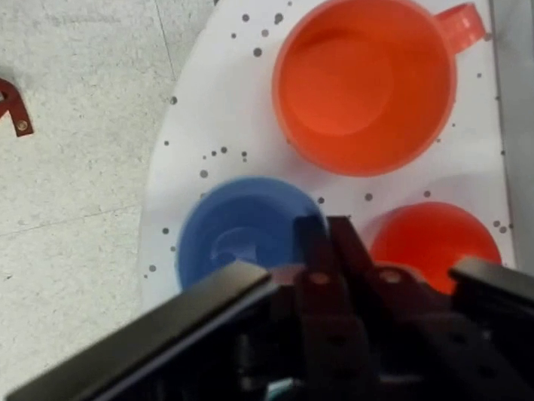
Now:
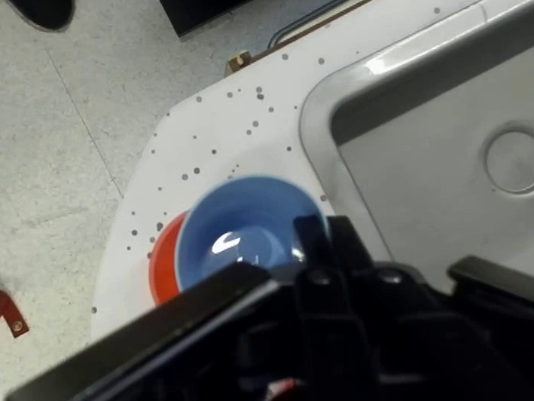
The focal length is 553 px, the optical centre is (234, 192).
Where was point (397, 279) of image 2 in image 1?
on the gripper
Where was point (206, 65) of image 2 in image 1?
out of view
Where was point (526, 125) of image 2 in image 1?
out of view
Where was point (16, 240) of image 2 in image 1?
[36, 34]
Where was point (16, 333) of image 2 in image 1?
[19, 132]
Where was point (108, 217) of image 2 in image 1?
[139, 35]
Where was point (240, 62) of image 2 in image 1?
out of view
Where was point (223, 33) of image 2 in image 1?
out of view
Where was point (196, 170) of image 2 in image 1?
out of view
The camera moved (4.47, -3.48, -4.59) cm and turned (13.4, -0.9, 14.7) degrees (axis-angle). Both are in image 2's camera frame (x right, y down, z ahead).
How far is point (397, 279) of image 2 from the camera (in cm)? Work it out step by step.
In image 1: it moves with the camera, so can't triangulate
Depth by eye ≈ 12.7 cm
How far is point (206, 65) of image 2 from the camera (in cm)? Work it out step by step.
In image 1: out of view, so can't triangulate
Depth by eye ≈ 83.1 cm
